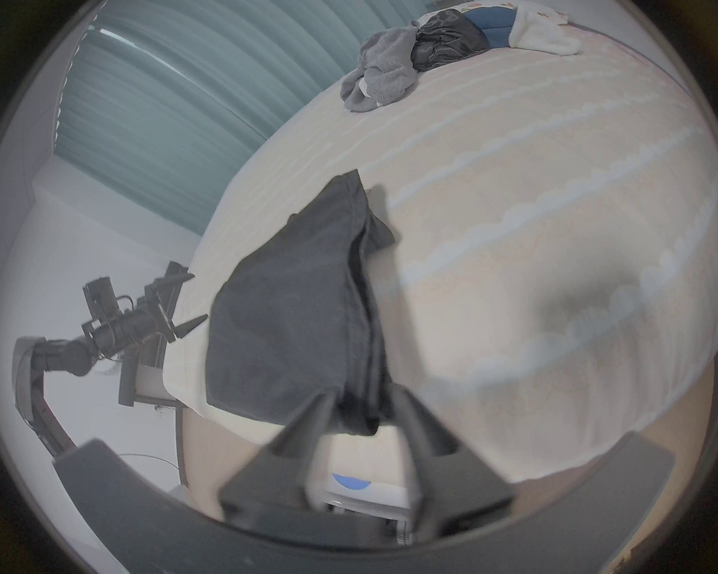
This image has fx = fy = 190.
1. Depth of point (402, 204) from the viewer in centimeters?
I'd say 16 centimeters.
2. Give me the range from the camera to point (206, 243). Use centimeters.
I'd say 72 centimeters.
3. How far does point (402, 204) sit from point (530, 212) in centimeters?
10 centimeters or so.
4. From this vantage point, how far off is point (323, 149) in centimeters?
31 centimeters, roughly.
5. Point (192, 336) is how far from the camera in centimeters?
It's roughly 41 centimeters from the lens.
